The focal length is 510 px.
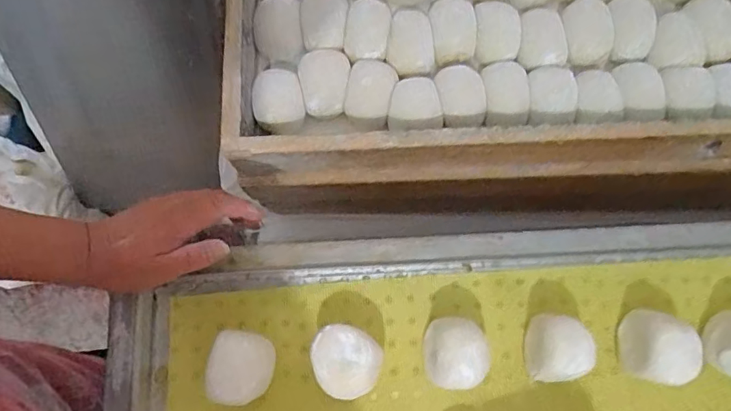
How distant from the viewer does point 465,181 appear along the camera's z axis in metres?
0.57

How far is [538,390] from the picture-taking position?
45.4 centimetres

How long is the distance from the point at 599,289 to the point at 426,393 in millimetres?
187

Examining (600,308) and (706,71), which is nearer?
(600,308)

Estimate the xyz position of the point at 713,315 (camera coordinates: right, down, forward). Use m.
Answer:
(0.317, 0.100, 0.466)

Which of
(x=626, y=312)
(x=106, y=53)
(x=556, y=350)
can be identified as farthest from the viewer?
(x=106, y=53)

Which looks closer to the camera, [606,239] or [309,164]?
[606,239]

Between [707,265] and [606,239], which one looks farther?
[707,265]

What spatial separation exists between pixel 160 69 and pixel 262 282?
75.7 centimetres

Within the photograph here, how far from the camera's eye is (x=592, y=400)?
453mm

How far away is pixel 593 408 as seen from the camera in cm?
45.3

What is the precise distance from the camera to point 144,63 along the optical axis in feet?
3.42

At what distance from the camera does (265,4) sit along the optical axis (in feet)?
1.83

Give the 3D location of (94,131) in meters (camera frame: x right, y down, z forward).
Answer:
(-0.600, -0.164, 1.135)

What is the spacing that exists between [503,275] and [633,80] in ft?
0.89

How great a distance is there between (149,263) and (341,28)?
0.32 m

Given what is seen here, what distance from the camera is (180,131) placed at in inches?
46.95

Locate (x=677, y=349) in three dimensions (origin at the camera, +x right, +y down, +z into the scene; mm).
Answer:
(251, 116, 412)

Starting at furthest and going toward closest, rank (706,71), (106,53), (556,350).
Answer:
(106,53) > (706,71) > (556,350)

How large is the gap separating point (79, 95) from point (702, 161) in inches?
43.38

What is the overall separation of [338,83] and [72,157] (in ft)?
2.91

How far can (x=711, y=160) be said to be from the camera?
0.56 metres

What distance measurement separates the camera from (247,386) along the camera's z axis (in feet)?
1.32
